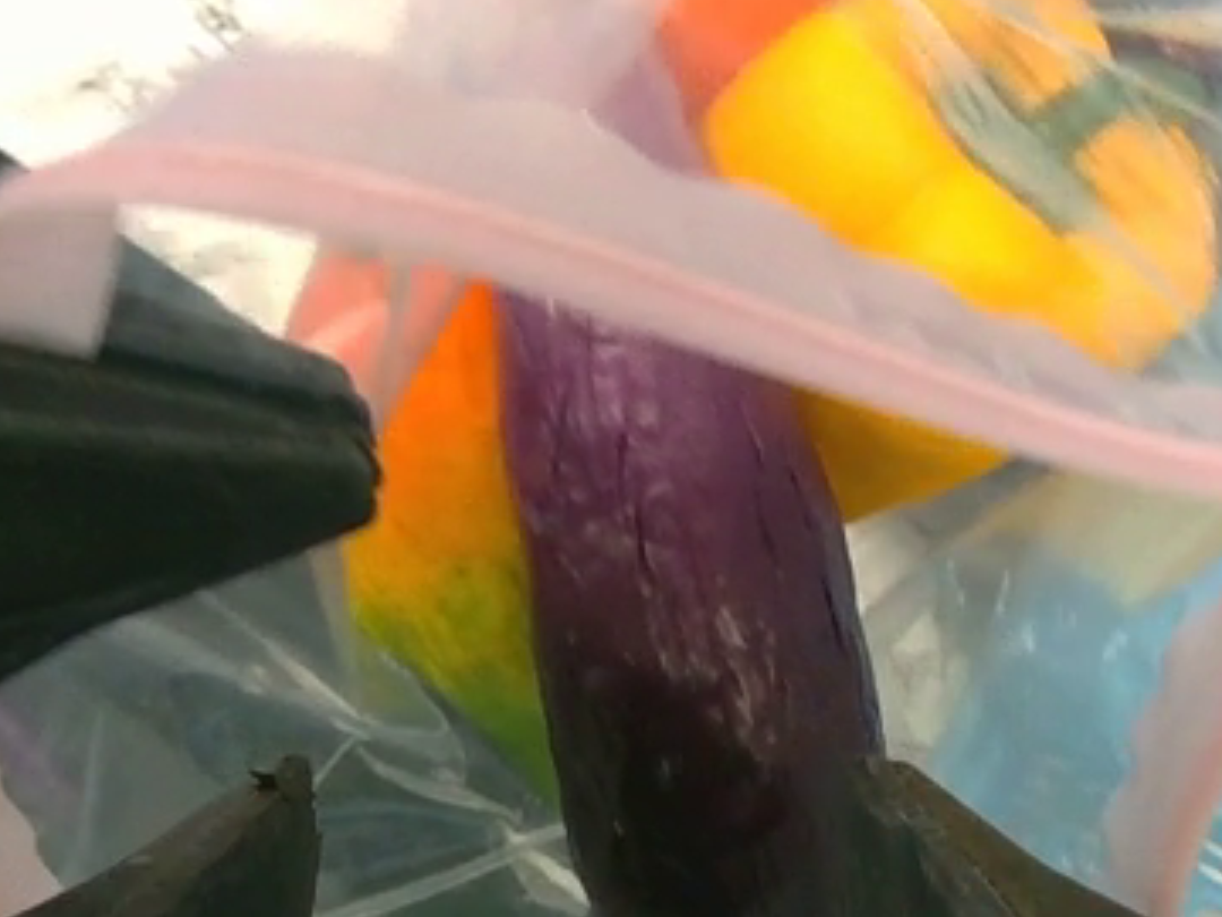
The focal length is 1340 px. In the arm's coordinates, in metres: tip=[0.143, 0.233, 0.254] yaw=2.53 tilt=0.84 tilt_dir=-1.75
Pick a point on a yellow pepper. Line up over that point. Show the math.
Yellow pepper: pixel (948, 117)
Where the gripper would land: (642, 766)
Error right in the image ≈ 0.029 m
Error up in the image ≈ 0.080 m
Image right, in the arm's axes = (cos(yaw), sin(yaw)) = (cos(2.53), sin(2.53)) = (-0.819, 0.574)
Image up, in the arm's axes = (-sin(yaw), cos(yaw)) = (-0.574, -0.819)
Move = error right · image right + error up · image up = 0.029 · (-0.819, 0.574) + 0.080 · (-0.574, -0.819) = (-0.070, -0.049) m
Goal = tip + move = (0.143, 0.233) + (-0.070, -0.049) = (0.073, 0.184) m
Distance to move = √((-0.070)² + (-0.049)²) = 0.085 m
Already lined up (within 0.02 m)? 0.085 ≥ 0.02, so no
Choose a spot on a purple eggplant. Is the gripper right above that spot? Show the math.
Purple eggplant: pixel (707, 694)
Where the gripper would land: (642, 766)
Error right in the image ≈ 0.009 m
Error up in the image ≈ 0.010 m
Image right, in the arm's axes = (cos(yaw), sin(yaw)) = (cos(2.53), sin(2.53)) = (-0.819, 0.574)
Image up, in the arm's axes = (-sin(yaw), cos(yaw)) = (-0.574, -0.819)
Move = error right · image right + error up · image up = 0.009 · (-0.819, 0.574) + 0.010 · (-0.574, -0.819) = (-0.013, -0.003) m
Goal = tip + move = (0.143, 0.233) + (-0.013, -0.003) = (0.130, 0.230) m
Distance to move = √((-0.013)² + (-0.003)²) = 0.013 m
Lined up (within 0.02 m)? 0.013 < 0.02, so yes
